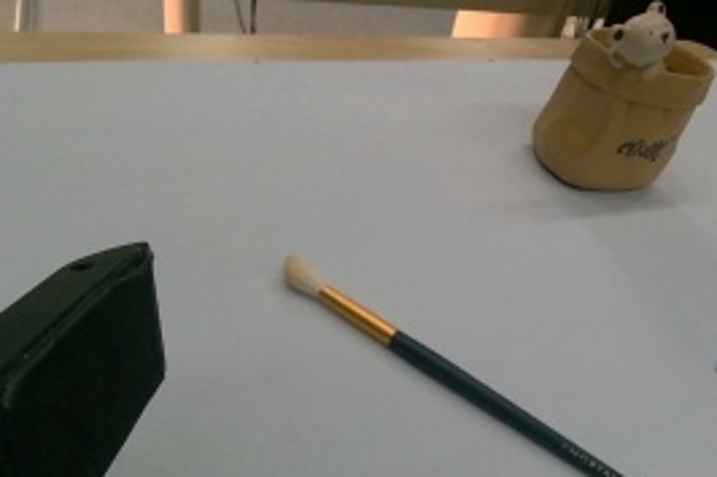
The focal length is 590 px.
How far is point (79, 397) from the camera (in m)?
0.070
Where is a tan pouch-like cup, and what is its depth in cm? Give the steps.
Pixel: (618, 119)
Edges: (575, 186), (668, 22)
Apparent span = √((668 − 575)² + (186 − 22)²) = 189 px
Physical span ≈ 9.7 cm
Depth = focal length × physical span ÷ apparent span = 590 × 9.7 ÷ 189 = 30.3 cm
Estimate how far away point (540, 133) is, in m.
0.358
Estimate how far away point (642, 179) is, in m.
0.352
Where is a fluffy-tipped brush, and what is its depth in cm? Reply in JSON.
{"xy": [470, 384], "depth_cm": 21.6}
